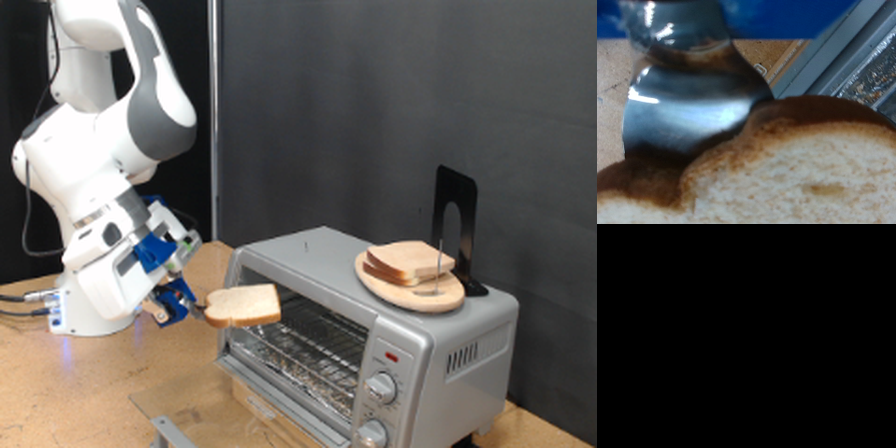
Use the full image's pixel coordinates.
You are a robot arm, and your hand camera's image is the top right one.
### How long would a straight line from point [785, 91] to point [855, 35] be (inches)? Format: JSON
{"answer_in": 2.6}

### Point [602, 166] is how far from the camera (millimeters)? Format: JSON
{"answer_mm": 335}

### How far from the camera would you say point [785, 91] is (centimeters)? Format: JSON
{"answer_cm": 22.9}

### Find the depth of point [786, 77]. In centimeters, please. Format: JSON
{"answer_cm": 22.6}

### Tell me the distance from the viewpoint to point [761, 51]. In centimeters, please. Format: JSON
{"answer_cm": 28.0}

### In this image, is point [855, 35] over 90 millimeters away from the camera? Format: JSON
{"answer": true}

